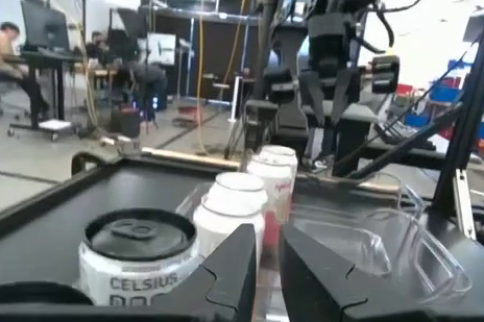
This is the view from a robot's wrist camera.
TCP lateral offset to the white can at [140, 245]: Left by 6 centimeters.
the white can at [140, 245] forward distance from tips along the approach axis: 4 centimeters.
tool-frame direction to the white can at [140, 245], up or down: Down.
